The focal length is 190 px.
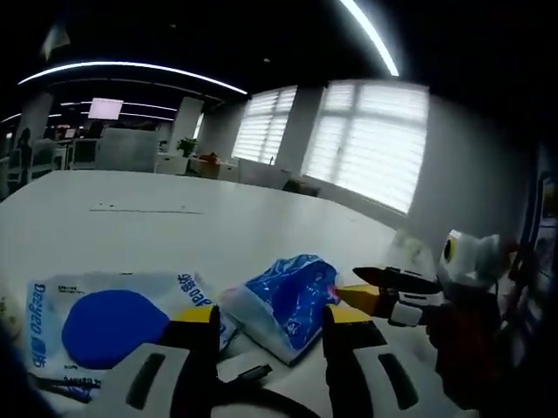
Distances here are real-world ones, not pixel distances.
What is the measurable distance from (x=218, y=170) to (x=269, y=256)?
9.653 feet

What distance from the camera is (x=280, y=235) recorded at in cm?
42.6

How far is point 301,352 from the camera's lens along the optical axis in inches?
5.22

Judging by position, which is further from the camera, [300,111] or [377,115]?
[300,111]

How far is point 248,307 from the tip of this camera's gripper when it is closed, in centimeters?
4.5

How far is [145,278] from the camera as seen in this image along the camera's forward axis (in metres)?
0.157

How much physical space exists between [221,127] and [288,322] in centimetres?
530.6

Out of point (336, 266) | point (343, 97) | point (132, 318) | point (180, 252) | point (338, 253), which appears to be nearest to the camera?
point (132, 318)

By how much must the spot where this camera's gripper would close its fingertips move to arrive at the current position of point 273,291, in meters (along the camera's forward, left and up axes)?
(0.036, 0.001, -0.015)

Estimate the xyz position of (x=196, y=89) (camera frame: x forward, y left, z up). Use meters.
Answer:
(3.462, 2.023, 3.286)

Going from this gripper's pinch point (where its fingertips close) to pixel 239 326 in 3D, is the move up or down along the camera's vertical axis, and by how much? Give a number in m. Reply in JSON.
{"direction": "down", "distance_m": 0.044}

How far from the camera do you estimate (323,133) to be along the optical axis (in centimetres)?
231.6

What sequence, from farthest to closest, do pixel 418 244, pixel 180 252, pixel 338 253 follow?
pixel 418 244, pixel 338 253, pixel 180 252

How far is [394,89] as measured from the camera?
1464 mm

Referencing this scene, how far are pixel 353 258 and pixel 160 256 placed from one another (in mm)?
394

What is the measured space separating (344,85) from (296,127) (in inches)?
41.24

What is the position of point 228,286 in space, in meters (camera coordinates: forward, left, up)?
(0.212, 0.059, -0.082)

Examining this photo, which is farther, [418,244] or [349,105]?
[349,105]

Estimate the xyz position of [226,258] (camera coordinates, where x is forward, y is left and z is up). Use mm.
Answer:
(270, 77, -59)

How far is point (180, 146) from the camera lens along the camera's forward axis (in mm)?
2920

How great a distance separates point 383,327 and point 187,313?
239mm

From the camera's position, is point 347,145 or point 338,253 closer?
point 338,253

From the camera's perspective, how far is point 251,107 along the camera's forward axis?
367.4 centimetres

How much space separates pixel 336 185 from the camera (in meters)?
2.164

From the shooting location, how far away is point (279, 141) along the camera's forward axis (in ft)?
9.806

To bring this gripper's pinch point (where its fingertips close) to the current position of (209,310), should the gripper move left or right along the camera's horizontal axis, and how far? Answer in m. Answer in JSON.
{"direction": "left", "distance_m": 0.036}

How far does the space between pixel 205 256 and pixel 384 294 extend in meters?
0.238
